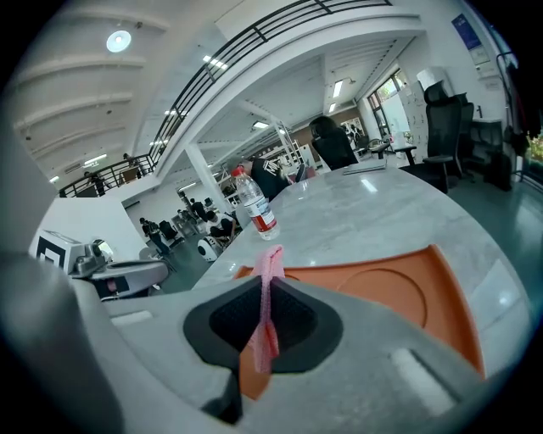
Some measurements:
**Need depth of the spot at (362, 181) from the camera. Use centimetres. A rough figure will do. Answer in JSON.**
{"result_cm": 44}

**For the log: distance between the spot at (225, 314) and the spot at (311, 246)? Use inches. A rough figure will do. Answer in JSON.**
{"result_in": 10}

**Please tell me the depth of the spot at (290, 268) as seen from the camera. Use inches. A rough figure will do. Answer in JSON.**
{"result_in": 6}

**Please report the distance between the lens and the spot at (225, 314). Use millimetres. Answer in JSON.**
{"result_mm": 58}

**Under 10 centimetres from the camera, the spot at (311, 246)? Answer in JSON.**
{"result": false}

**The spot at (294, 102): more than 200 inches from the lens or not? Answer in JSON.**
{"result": false}

